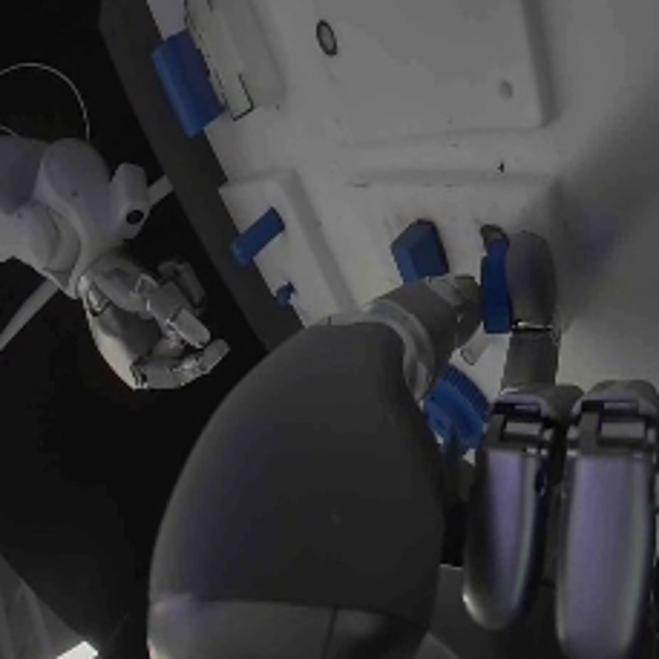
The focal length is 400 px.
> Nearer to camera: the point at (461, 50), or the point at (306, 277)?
The point at (461, 50)
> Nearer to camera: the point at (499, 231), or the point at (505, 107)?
The point at (505, 107)
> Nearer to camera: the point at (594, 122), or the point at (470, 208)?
The point at (594, 122)
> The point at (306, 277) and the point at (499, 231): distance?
20.6 centimeters
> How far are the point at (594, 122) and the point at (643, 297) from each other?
5.1 centimeters
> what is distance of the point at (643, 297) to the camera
10.0 centimeters
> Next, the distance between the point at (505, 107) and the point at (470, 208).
3.9 centimeters
